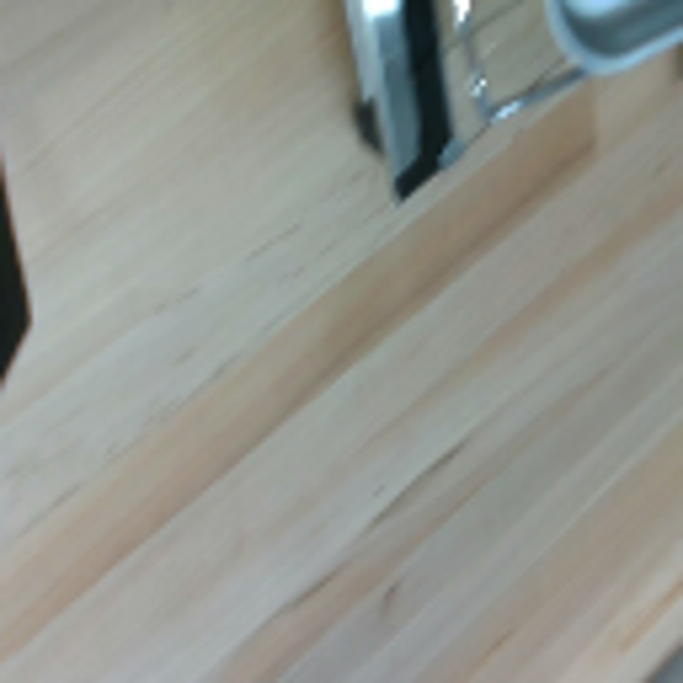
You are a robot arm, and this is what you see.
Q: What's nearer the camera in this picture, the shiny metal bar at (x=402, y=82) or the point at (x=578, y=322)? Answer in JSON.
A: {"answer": "shiny metal bar at (x=402, y=82)"}
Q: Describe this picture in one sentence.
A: A blurry close view of a light wooden surface with striped planks, with some metal and black items at the top and a dark object at the left edge.
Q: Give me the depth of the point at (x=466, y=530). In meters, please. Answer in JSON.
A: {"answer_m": 0.390}
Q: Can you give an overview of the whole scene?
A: Most of the view is a bare, pale wooden surface with planks running diagonally. At the top right there is a silver and black piece, a shiny wire frame and part of a grey, rounded item that looks like a tray or dish. A dark shape pokes in at the left edge, and the image is somewhat blurry.
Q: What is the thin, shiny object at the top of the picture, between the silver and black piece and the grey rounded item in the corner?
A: A bent metal wire frame
